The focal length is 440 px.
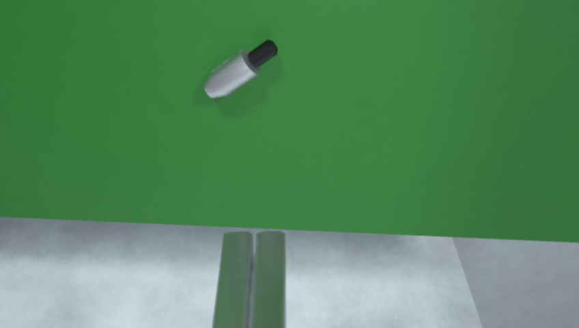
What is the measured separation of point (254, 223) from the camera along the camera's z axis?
0.986 feet

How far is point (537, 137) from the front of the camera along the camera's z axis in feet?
0.82

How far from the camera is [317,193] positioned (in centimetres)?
28.1

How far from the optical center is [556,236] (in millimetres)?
308

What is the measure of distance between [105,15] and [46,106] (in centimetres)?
6.9

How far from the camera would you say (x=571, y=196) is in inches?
11.06

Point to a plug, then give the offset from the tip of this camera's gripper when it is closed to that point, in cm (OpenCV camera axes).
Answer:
(238, 70), offset (-1.4, -6.9, 7.3)

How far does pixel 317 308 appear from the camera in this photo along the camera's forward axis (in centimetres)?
50.2

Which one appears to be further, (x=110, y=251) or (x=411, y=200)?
(x=110, y=251)

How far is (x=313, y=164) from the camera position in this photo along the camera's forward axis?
0.866 ft

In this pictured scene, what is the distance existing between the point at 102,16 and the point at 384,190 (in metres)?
0.19

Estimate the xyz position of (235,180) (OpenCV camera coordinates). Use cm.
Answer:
(-3.4, 1.0, 27.3)

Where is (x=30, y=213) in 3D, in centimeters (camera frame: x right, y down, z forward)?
(-17.4, 3.3, 29.5)

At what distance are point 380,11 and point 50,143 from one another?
19.6 centimetres

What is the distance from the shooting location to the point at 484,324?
1875 mm

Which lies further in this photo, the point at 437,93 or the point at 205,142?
the point at 205,142

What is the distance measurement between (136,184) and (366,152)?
14.4cm

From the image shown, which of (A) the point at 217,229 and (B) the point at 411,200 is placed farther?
(A) the point at 217,229
